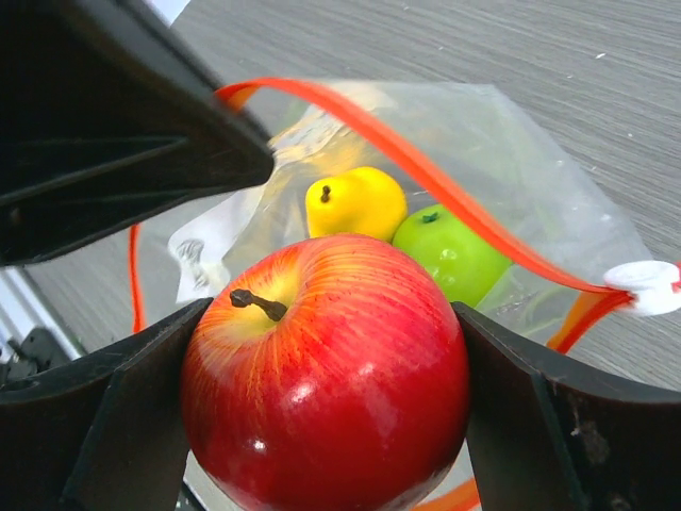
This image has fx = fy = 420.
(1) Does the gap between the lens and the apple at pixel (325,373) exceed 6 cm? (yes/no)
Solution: Yes.
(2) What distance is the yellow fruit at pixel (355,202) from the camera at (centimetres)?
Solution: 28.1
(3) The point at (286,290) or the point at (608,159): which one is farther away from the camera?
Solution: point at (608,159)
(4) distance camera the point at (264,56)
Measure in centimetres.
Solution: 45.7
